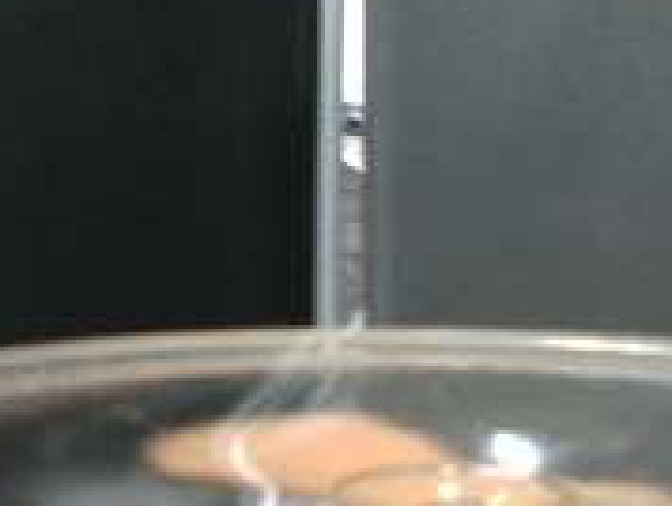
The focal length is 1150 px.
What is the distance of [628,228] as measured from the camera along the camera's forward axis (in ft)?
1.49

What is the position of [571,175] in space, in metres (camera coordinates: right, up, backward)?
(0.099, 0.033, -0.487)

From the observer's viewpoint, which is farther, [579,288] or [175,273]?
[175,273]

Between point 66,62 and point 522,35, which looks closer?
point 522,35

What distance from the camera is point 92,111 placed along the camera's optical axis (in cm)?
63.9

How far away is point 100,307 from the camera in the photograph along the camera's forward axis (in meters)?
0.66

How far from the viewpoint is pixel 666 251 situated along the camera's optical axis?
43.3cm

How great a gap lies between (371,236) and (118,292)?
0.494ft

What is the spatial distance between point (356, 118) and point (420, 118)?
84mm

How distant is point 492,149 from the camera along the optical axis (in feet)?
1.79

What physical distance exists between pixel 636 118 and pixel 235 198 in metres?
0.29

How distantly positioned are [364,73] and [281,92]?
1.97 inches

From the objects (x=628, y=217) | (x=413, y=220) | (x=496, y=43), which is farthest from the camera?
(x=413, y=220)

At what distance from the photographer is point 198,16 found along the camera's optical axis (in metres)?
0.65

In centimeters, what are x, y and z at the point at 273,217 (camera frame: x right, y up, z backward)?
(-3.7, 2.2, -69.1)

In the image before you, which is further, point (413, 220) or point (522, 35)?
point (413, 220)

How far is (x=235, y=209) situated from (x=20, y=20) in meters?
0.16

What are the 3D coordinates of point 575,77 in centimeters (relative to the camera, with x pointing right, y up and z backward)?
(9.9, 7.3, -48.0)

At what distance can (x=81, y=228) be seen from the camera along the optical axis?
650mm

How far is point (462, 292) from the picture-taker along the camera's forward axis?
580mm

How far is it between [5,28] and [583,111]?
1.030 ft

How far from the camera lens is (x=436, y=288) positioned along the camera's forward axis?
605 mm

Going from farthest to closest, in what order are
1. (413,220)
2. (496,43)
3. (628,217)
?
(413,220) > (496,43) > (628,217)
